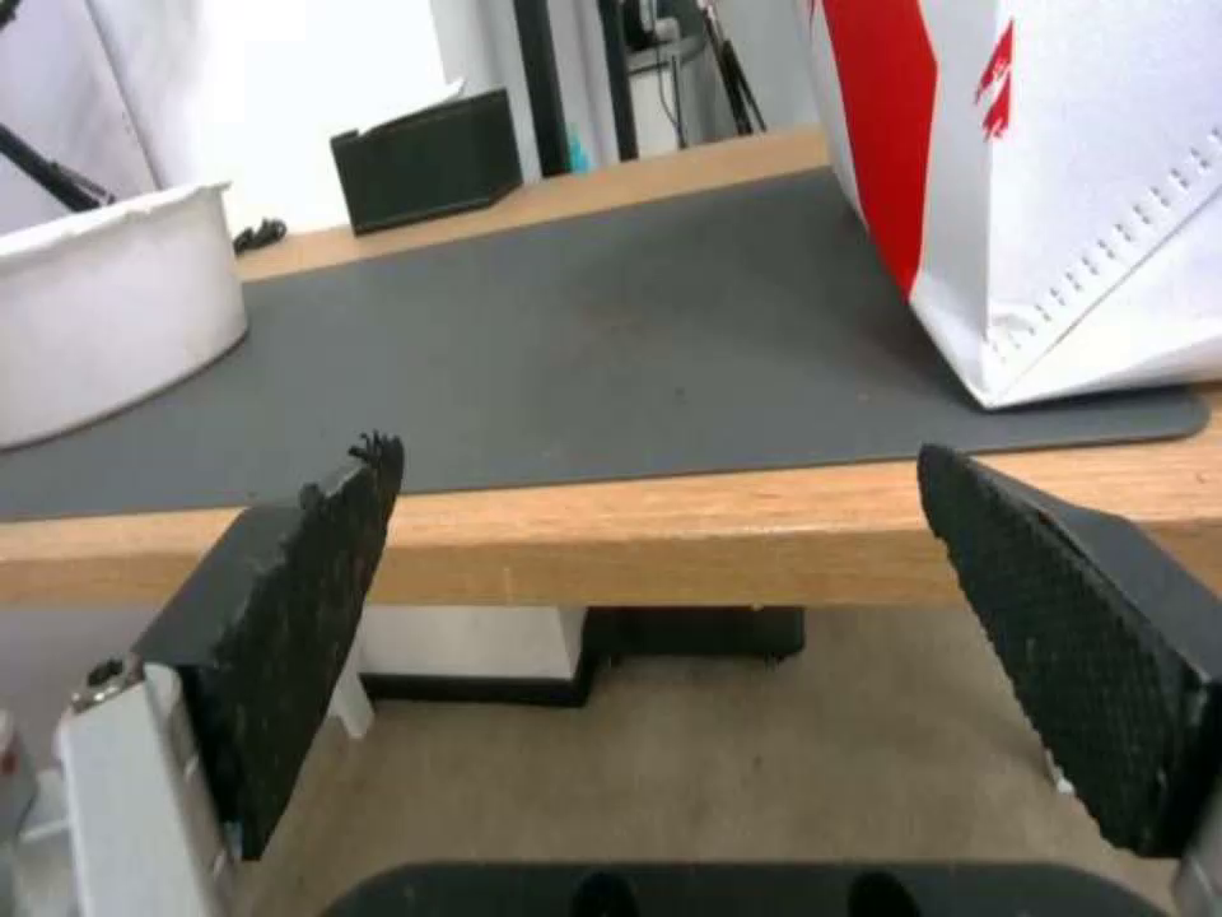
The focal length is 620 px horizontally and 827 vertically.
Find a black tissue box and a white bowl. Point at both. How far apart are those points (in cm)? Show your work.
Black tissue box: pixel (443, 161), depth: about 75.9 cm
White bowl: pixel (121, 297), depth: about 40.7 cm
Difference across the image: about 22.5 cm
Depth difference = 75.9 - 40.7 = 35.2 cm
Total distance = sqrt(difference across the image^2 + depth difference^2) = sqrt(22.5^2 + 35.2^2) = 41.8 cm
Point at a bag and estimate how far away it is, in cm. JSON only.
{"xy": [1029, 148], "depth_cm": 20.1}
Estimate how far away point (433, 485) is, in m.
0.286
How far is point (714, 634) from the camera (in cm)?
123.7
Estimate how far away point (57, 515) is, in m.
0.345
